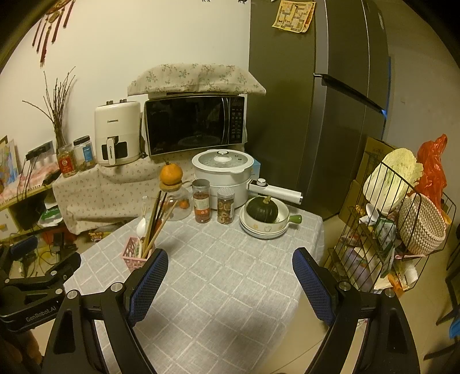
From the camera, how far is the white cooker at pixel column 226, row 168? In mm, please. 587
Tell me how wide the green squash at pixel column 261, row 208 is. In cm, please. 10.1
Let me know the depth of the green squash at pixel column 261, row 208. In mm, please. 540
